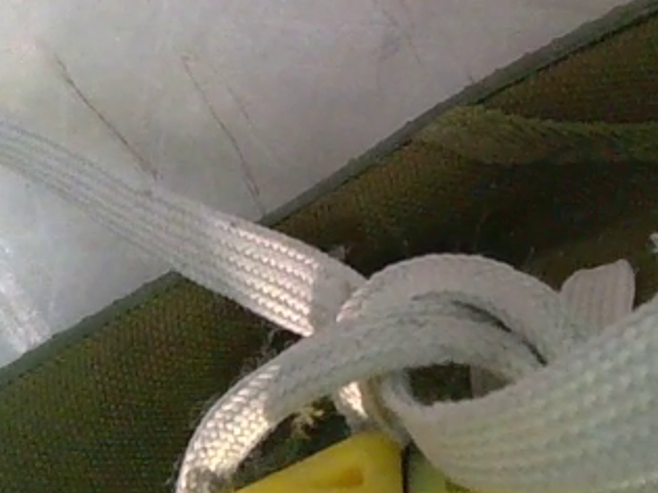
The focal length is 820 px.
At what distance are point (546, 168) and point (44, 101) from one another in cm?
8.7

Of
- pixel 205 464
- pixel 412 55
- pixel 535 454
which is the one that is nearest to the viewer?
pixel 535 454

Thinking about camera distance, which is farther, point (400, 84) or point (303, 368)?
point (400, 84)

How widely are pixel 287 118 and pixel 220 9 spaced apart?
22mm

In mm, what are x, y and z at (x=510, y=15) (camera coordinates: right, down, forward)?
(31, -40, 137)

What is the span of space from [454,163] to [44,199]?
0.076 metres

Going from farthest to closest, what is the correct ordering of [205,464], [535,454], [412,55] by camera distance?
[412,55], [205,464], [535,454]

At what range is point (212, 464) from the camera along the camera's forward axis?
0.314 ft

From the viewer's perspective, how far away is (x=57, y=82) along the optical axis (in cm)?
14.2

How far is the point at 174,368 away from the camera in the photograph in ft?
0.375

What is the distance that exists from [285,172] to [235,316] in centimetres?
3.7

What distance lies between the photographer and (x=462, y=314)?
0.285ft

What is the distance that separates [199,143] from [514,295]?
74 mm

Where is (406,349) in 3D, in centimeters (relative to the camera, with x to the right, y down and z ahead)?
(0.8, 1.1, 8.5)

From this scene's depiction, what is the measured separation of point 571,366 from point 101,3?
0.343ft

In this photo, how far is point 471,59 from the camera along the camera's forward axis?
0.138 meters

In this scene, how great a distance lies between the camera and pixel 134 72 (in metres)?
0.141

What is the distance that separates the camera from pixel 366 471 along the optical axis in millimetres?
84

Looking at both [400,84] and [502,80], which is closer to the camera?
[502,80]

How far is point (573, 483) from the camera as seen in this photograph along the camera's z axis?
72 mm

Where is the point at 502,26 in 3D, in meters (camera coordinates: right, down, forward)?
(0.030, -0.038, 0.137)

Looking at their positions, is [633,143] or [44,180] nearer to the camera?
[633,143]

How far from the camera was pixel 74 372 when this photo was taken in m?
0.115
